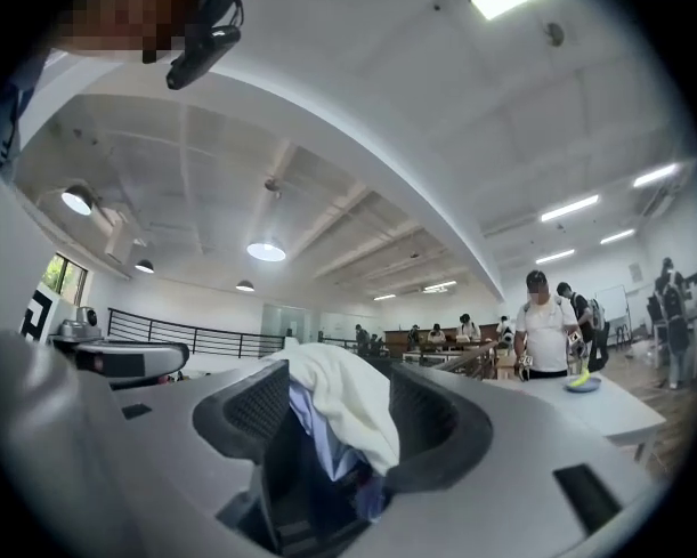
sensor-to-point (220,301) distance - 4.93m
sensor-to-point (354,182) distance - 2.96m
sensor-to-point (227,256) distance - 5.17m
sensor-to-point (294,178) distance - 2.83m
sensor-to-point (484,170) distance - 2.32m
